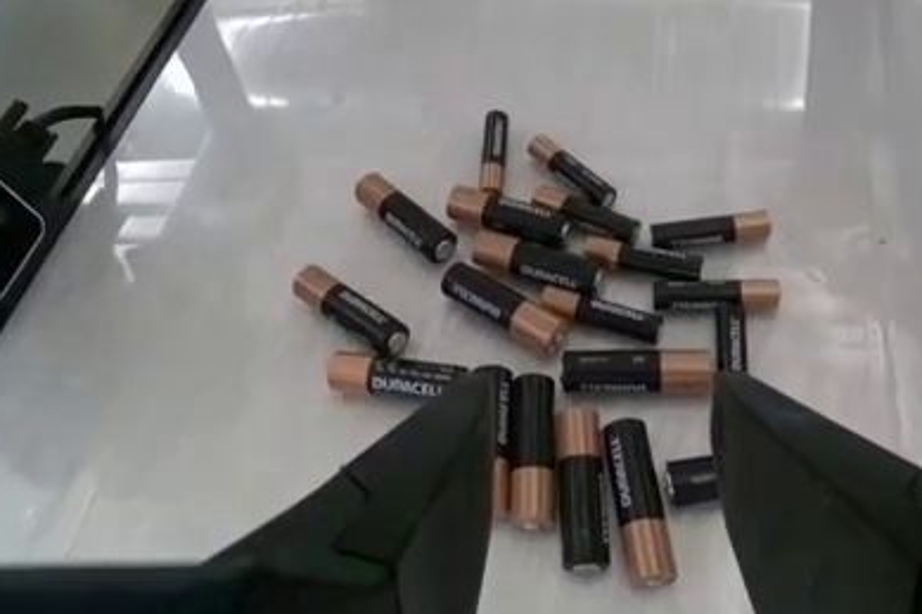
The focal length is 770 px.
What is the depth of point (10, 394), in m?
0.288
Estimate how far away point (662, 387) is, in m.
0.248
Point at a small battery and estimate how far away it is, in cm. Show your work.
Position in the image: (579, 444)
Edge pixels: (576, 408), (586, 571)
Apparent size = sqrt((586 - 576)^2 + (571 - 408)^2) = 163 px
Actual size: about 4.8 cm
Depth = focal length * actual size / apparent size = 770 * 4.8 / 163 = 22.7 cm
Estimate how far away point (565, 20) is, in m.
0.369
